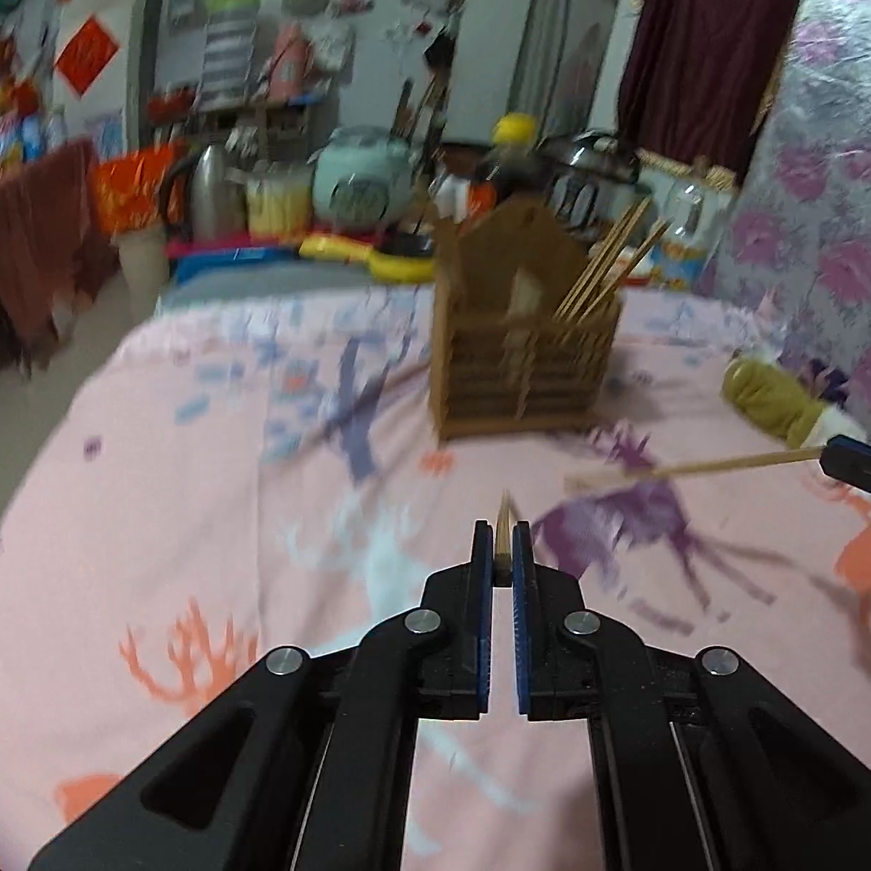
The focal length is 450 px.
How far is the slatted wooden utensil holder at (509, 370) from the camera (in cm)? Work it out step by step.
Actual size ≈ 19.8 cm
Edges: (522, 431), (530, 198)
Size in the image = √((530 - 522)² + (431 - 198)²) = 233 px
Depth = focal length × actual size / size in the image = 450 × 19.8 / 233 = 38.2 cm
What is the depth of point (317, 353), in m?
0.454
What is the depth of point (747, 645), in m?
0.244
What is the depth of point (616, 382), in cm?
48.9
